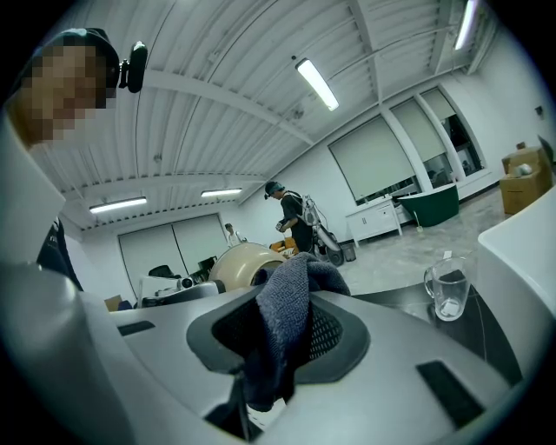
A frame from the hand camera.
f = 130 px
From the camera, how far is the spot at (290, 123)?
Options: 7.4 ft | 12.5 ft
7.4 ft
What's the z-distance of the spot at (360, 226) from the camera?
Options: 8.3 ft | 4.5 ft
8.3 ft
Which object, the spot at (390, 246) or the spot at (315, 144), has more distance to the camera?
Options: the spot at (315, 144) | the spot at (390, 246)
the spot at (315, 144)
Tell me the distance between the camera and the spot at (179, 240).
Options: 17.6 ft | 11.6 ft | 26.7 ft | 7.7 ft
11.6 ft
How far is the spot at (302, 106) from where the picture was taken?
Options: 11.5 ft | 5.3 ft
5.3 ft
